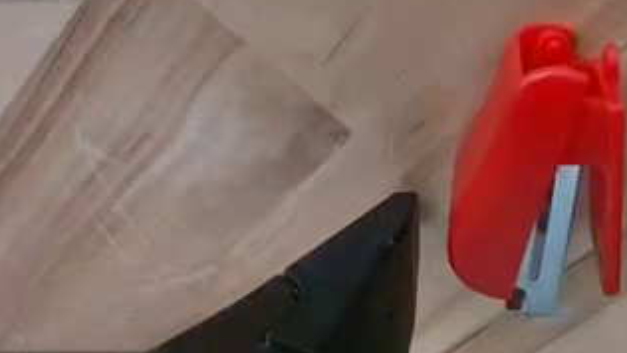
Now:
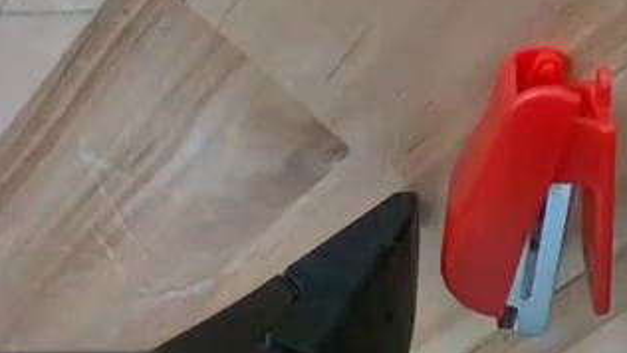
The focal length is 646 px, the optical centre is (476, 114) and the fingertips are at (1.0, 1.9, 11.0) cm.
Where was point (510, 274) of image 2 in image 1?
[518, 257]
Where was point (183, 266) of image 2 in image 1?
[186, 253]
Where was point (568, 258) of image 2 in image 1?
[577, 238]
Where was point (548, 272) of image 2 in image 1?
[556, 254]
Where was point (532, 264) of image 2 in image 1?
[540, 246]
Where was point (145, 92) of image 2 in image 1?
[140, 78]
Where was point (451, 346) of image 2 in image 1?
[458, 326]
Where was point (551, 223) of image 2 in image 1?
[559, 205]
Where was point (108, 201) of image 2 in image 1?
[106, 189]
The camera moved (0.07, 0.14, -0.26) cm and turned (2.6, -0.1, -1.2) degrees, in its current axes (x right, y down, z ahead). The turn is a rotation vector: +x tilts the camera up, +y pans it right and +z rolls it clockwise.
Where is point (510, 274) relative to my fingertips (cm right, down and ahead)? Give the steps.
Same point in image 1: (518, 257)
Lens distortion: small
With the camera's turn undone = (518, 257) rotated by (-2.6, 0.1, 1.2) degrees = (516, 289)
Disparity in y = 289 - 274 = 15 px
Pixels from centre = 289 - 114 = 175 px
Depth = (focal length × move down - pixels from centre × move ahead) / disparity = (646 × 0.14 - 175 × (-0.26)) / 15 = (90.44 - (-45.5)) / 15 = 135.94 / 15 = 9.1 cm
Right of the camera = (x - centre x) × depth / focal length = (510 - 476) × 9.1 / 646 = 0.5 cm
Down from the camera = (y - centre y) × depth / focal length = (274 - 114) × 9.1 / 646 = 2.3 cm
Offset = (right, down, depth) - fingertips = (0.5, 2.3, 9.1) - (1.0, 1.9, 11.0) = (-0.5, 0.4, -1.9) cm
Between the fingers? yes
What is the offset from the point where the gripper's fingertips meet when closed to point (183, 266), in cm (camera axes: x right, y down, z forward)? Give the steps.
Same point in image 1: (186, 253)
Lens distortion: small
With the camera's turn undone = (186, 253) rotated by (-2.6, 0.1, 1.2) degrees = (181, 278)
Disparity in y = 278 - 266 = 12 px
Pixels from centre = 278 - 114 = 164 px
Depth = (focal length × move down - pixels from centre × move ahead) / disparity = (646 × 0.14 - 164 × (-0.26)) / 12 = (90.44 - (-42.64)) / 12 = 133.08 / 12 = 11.1 cm
Right of the camera = (x - centre x) × depth / focal length = (183 - 476) × 11.1 / 646 = -5.0 cm
Down from the camera = (y - centre y) × depth / focal length = (266 - 114) × 11.1 / 646 = 2.6 cm
Offset = (right, down, depth) - fingertips = (-5.0, 2.6, 11.1) - (1.0, 1.9, 11.0) = (-6.0, 0.7, 0.1) cm
Between the fingers? no
